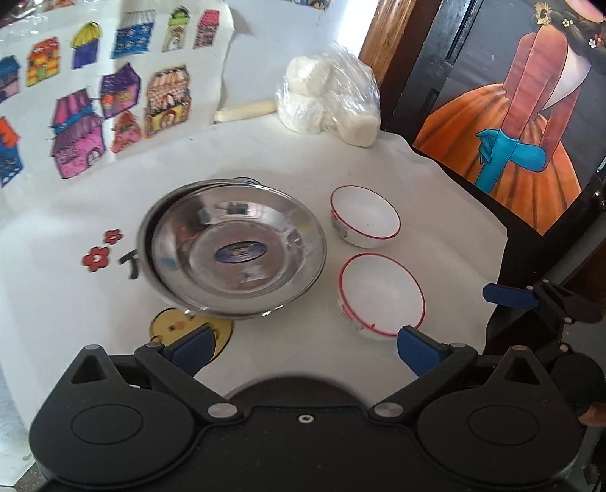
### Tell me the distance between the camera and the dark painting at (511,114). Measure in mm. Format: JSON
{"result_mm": 590}

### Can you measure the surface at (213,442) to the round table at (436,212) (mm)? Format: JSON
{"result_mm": 470}

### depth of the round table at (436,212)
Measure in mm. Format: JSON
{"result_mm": 436}

